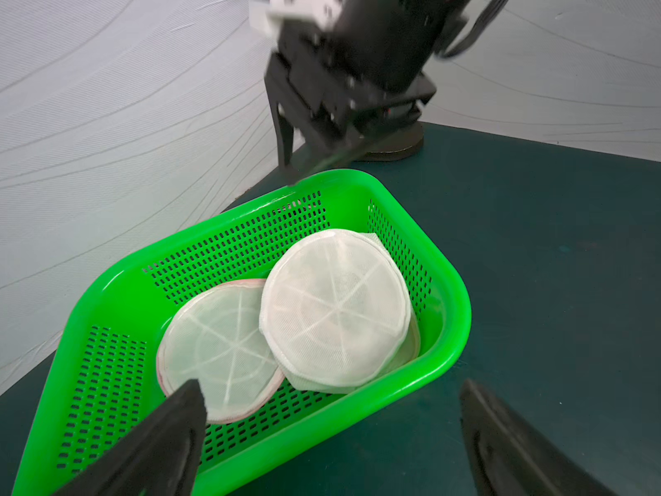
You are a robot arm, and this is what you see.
Of the two, the point at x=57, y=214 and the dark green mat @ x=585, y=300, which one is farther back?
Answer:
the point at x=57, y=214
how far is the dark green mat @ x=585, y=300 from the point at x=57, y=214 in real life
I need it in inches.
Answer:
25.4 inches
Tell me if the point at x=57, y=405 is nearer to the camera than 7 inches.
Answer:
no
What's the z-distance of the point at x=63, y=76 from the camera (inches)?
Answer:
12.9 inches
Can you tell me which is farther away, the point at x=351, y=473 or the point at x=31, y=397?
Answer:
the point at x=31, y=397
How far apart are the point at x=63, y=76 and the point at x=31, y=397 in real space, point to point (inches)?
Answer:
14.7 inches
Let me know the depth of the point at x=510, y=451. I need it in inches.
Answer:
2.8 inches
Where along the depth axis is the point at x=481, y=135, counting from the camera (inches)?
Answer:
20.0 inches
